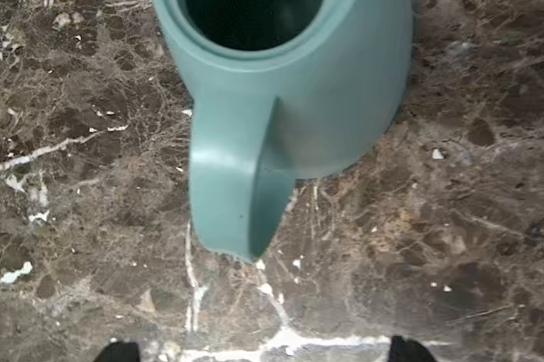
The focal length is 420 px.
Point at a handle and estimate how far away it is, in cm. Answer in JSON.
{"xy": [240, 176], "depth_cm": 14.5}
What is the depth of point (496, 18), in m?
0.28
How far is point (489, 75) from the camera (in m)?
0.27
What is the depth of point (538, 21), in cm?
27.1
